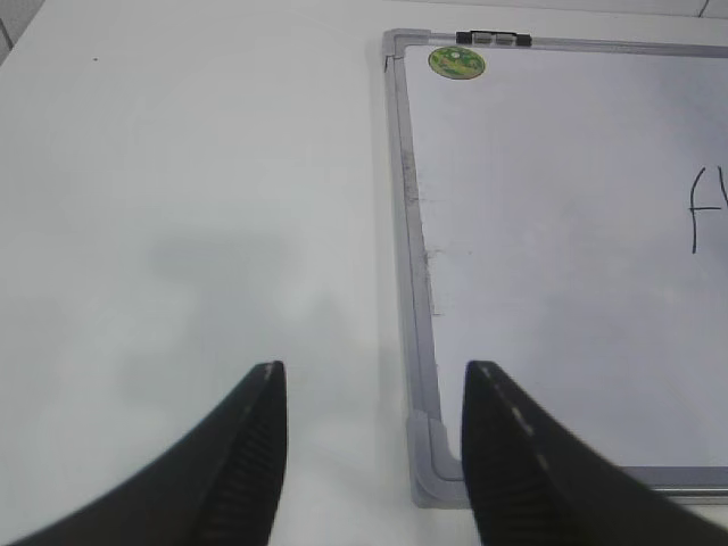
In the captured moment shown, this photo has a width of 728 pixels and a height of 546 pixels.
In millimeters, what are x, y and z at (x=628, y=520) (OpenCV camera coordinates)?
(31, 31, 65)

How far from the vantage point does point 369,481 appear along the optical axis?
0.299 metres

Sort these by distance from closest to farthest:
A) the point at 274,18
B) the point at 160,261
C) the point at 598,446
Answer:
the point at 598,446 → the point at 160,261 → the point at 274,18

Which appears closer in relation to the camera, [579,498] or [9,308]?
[579,498]

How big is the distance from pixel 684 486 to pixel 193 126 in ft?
1.387

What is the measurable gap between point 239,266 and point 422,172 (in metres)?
0.166

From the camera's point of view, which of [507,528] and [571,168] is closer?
[507,528]

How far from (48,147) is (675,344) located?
474 mm

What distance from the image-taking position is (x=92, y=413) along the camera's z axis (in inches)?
12.26

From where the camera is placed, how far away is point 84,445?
0.301 m

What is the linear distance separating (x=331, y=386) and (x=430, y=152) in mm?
223

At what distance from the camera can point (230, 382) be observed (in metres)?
0.329

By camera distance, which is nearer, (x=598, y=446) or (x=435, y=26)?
(x=598, y=446)

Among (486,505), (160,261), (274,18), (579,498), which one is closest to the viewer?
(579,498)

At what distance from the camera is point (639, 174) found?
46.5 centimetres

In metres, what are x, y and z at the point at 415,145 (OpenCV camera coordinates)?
(0.044, -0.091, 0.470)

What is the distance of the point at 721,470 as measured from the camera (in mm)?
316

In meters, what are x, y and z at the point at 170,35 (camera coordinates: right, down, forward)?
(-0.188, -0.211, 0.546)

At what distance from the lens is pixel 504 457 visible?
0.295ft

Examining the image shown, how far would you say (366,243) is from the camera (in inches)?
15.77

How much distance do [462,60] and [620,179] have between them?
195 mm

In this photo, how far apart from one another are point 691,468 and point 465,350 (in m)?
0.137

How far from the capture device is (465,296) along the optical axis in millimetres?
376
